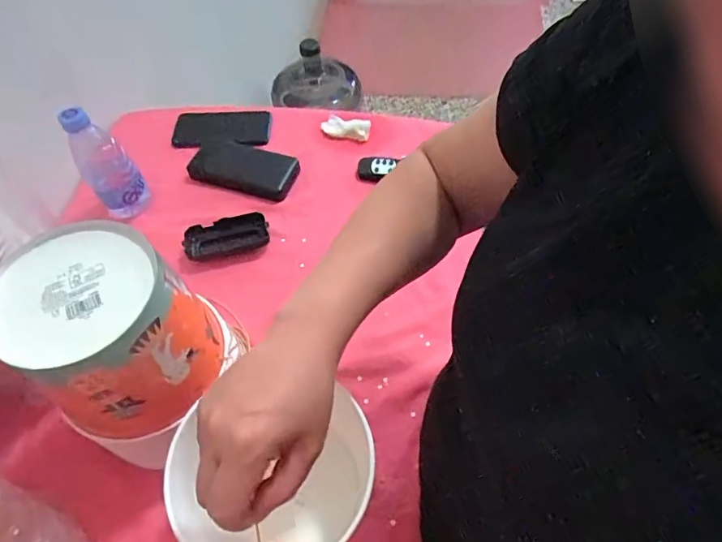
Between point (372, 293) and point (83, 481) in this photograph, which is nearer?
point (372, 293)

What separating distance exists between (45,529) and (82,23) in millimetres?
723

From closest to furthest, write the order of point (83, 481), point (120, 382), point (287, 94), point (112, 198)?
1. point (120, 382)
2. point (83, 481)
3. point (112, 198)
4. point (287, 94)

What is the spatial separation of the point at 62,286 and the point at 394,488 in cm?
35.7

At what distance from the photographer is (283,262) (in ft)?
2.153

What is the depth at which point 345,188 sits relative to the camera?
72.7 centimetres

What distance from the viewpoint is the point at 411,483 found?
506 mm

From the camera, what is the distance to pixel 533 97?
1.081 ft

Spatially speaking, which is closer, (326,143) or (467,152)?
(467,152)

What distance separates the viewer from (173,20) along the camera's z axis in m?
0.780

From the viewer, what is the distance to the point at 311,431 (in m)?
0.288

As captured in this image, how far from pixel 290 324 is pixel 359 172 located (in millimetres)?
437

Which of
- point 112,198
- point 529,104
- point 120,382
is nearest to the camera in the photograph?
point 529,104

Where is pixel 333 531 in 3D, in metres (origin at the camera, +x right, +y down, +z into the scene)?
(-0.026, 0.250, 0.477)

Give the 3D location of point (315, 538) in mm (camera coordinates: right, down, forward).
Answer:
(-43, 254, 473)

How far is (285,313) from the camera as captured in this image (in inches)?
12.83

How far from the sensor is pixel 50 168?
61.6 centimetres

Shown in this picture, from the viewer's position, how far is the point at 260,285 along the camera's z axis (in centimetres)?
64.6

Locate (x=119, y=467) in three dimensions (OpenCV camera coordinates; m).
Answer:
(-0.256, 0.208, 0.528)

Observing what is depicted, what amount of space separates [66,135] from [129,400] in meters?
0.369

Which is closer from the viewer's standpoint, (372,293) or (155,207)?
(372,293)

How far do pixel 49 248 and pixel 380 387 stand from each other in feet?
1.142

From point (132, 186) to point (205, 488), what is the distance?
508 mm
